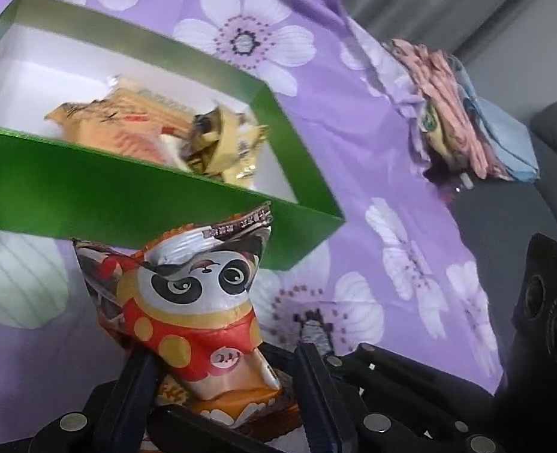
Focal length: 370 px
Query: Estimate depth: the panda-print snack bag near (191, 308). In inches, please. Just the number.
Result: 4.0
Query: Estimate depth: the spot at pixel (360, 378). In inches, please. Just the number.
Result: 5.3
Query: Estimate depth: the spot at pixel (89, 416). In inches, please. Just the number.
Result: 2.8
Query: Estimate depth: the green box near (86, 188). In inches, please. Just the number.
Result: 6.5
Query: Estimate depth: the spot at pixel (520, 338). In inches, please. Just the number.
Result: 4.5
